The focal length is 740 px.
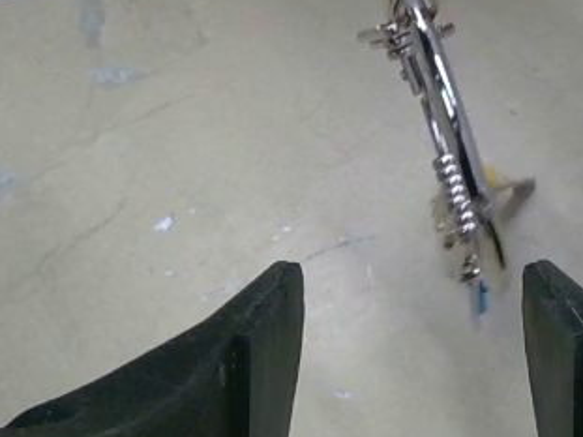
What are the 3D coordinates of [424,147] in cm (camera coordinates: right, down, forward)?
(5.7, -3.0, 30.9)

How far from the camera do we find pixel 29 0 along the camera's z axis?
1.322 feet

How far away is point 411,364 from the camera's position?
0.276 m

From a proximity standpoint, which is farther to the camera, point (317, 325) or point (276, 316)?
point (317, 325)

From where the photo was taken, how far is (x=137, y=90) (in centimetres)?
36.2

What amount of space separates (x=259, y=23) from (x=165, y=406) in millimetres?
299

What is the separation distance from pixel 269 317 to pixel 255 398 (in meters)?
0.013

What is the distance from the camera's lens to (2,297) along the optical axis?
1.104 feet

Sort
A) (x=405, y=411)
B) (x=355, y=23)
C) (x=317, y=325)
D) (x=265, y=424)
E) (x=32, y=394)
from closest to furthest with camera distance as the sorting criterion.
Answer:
(x=265, y=424) → (x=405, y=411) → (x=317, y=325) → (x=32, y=394) → (x=355, y=23)

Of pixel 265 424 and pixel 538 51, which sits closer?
pixel 265 424

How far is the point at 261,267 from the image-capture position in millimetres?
309

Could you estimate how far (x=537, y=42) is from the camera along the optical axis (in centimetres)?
31.4

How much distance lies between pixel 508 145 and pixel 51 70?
22.5 centimetres

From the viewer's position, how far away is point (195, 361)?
0.097 m

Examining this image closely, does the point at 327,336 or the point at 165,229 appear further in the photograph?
the point at 165,229

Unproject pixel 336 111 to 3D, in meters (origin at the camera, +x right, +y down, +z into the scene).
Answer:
(0.020, -0.047, 0.328)

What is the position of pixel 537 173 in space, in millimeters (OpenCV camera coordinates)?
(100, -18, 291)

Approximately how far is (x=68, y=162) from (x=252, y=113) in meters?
0.087

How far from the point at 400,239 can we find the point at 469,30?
0.105 meters

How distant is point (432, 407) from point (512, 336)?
4.0 centimetres

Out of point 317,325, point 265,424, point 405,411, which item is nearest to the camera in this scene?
point 265,424

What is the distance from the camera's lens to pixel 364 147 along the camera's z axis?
0.317m

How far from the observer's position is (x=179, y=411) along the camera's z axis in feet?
0.260
